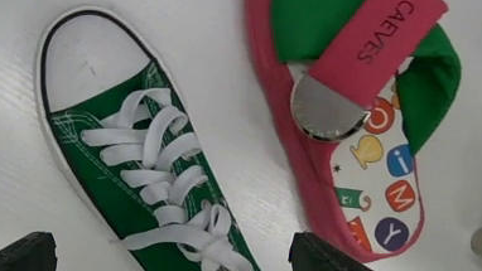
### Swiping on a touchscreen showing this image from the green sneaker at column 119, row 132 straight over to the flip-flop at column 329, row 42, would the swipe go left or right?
right

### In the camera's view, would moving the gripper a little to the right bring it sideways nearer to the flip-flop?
yes

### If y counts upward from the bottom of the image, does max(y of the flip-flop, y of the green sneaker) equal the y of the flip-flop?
yes

